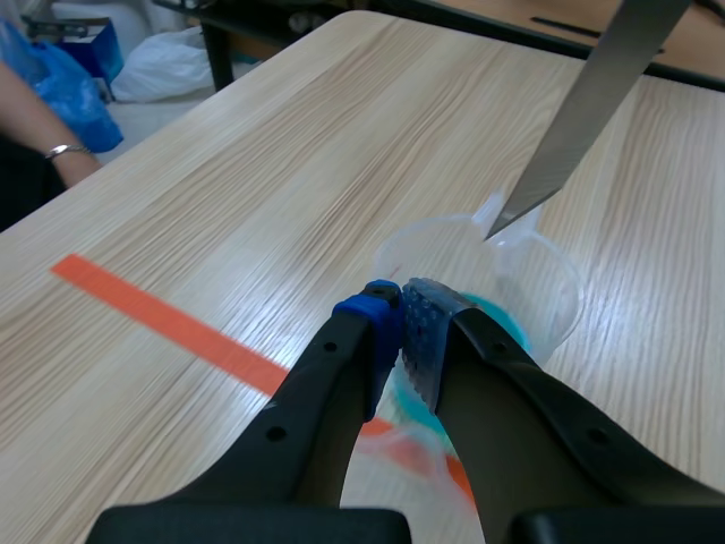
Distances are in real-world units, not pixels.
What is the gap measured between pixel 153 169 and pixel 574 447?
0.413 meters

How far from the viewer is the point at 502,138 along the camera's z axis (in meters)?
0.433

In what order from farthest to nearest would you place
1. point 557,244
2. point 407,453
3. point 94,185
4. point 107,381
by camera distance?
1. point 94,185
2. point 557,244
3. point 107,381
4. point 407,453

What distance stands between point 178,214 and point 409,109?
0.257 m

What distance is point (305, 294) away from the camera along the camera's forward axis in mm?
307

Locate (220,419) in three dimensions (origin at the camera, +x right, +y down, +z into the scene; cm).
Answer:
(-8.2, 7.8, 24.9)

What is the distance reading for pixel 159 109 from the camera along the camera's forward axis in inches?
72.67

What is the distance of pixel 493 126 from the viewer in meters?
0.448

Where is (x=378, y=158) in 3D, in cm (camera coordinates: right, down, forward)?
(1.2, -11.3, 40.8)

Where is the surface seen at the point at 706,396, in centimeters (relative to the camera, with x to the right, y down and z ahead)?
(20.4, 6.9, 26.4)

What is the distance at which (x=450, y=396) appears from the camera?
97 millimetres

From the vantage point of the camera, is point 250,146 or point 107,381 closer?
point 107,381

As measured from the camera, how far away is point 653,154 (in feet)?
1.391

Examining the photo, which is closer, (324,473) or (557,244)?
(324,473)

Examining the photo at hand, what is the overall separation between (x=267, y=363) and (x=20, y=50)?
1.813 m

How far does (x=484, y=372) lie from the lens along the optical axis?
0.083 meters

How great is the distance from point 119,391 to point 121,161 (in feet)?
0.770

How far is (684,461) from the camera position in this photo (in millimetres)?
239

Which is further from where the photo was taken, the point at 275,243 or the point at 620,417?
the point at 275,243

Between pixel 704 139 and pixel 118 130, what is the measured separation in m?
1.875

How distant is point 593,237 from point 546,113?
18.4 cm

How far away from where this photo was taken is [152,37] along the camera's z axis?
1.889 meters

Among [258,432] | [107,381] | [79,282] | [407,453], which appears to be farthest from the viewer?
[79,282]
